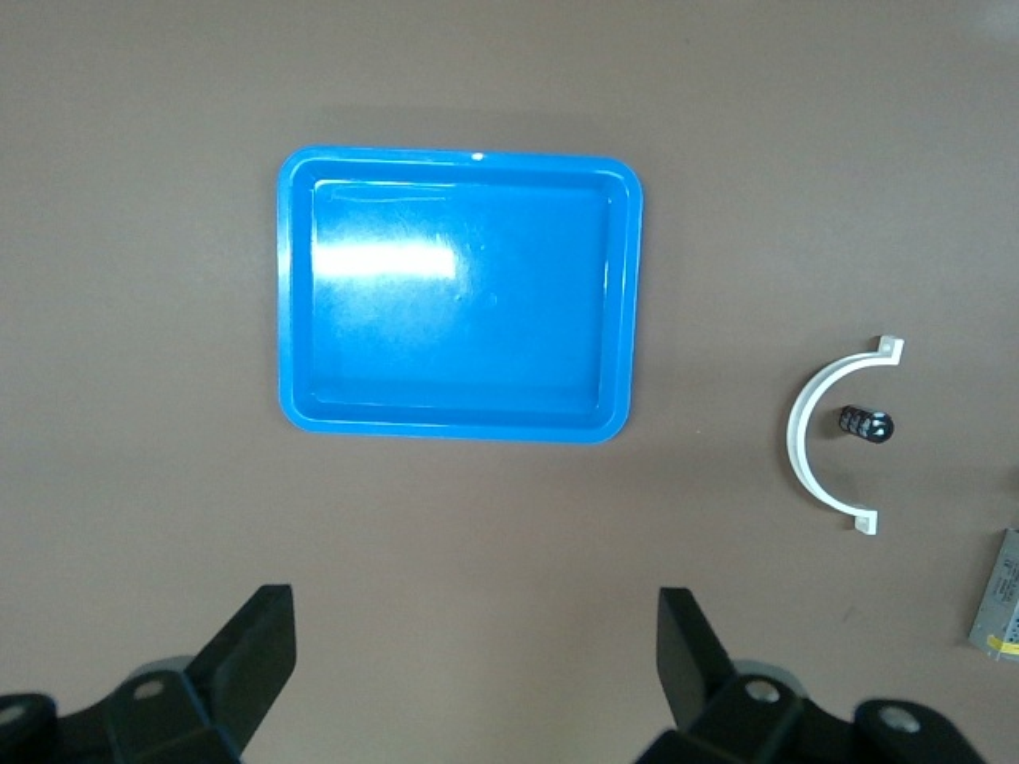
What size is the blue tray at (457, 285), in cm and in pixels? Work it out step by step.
Real size ≈ 33.1 cm
Opposite edges: (279, 287), (634, 301)
Apparent size = √((634 − 279)² + (301 − 287)²) = 355 px
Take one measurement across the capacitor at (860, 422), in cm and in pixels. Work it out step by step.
Real size ≈ 5.0 cm
Opposite edges: (839, 418), (893, 430)
Apparent size = √((893 − 839)² + (430 − 418)²) = 55 px
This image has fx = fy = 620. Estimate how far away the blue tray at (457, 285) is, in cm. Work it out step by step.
Depth = focal length × real size ÷ apparent size = 620 × 33.1 ÷ 355 = 57.8 cm
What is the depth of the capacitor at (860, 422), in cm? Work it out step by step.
Depth = focal length × real size ÷ apparent size = 620 × 5.0 ÷ 55 = 56.4 cm
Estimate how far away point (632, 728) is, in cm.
66.4
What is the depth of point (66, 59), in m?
0.567
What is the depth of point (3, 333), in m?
0.600
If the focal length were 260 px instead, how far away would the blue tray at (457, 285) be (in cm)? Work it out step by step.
Depth = focal length × real size ÷ apparent size = 260 × 33.1 ÷ 355 = 24.2 cm
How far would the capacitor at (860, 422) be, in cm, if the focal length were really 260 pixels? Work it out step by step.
Depth = focal length × real size ÷ apparent size = 260 × 5.0 ÷ 55 = 23.6 cm
